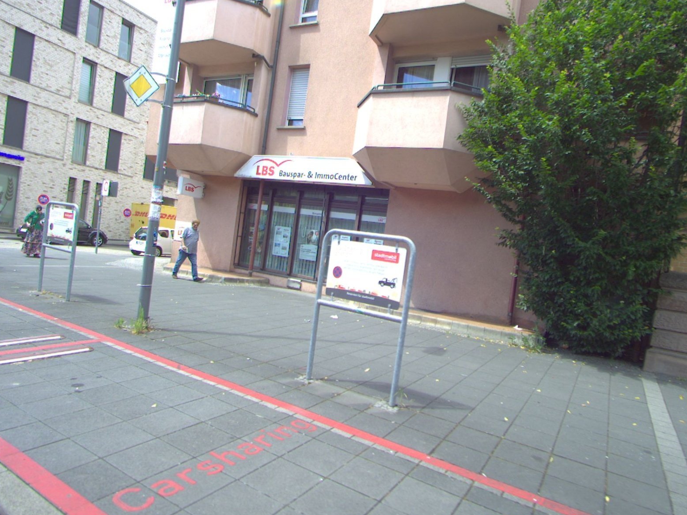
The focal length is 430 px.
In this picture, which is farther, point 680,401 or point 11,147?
point 11,147

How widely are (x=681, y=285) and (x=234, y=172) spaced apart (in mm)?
11018

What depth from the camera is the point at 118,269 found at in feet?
42.1

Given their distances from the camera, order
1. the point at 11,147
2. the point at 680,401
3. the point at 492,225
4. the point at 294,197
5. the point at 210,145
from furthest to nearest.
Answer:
the point at 11,147
the point at 294,197
the point at 210,145
the point at 492,225
the point at 680,401

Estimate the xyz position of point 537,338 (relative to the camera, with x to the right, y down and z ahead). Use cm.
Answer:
(358, 144, 783)

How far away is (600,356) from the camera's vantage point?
8.15 m

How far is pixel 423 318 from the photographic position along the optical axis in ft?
29.8

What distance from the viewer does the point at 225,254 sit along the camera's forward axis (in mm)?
13630

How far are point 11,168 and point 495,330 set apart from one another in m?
26.4

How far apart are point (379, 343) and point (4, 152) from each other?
25269 millimetres

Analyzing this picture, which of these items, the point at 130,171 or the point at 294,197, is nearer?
the point at 294,197

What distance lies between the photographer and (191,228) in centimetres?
1192

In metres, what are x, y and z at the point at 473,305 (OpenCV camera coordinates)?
(2.95, 1.06, 9.70)

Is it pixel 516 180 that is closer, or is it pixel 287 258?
pixel 516 180

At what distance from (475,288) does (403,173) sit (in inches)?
117

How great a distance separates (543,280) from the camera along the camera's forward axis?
749 cm

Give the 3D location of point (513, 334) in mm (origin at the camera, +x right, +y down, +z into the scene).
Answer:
(3290, 1434, 8240)

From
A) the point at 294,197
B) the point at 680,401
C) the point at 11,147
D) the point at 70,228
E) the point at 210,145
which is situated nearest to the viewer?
the point at 680,401

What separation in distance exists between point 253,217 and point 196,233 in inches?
91.8

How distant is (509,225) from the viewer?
9.40 m

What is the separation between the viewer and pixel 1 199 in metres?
23.4

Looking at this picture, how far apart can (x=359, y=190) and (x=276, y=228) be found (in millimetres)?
3131

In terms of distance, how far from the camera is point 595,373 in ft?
21.0
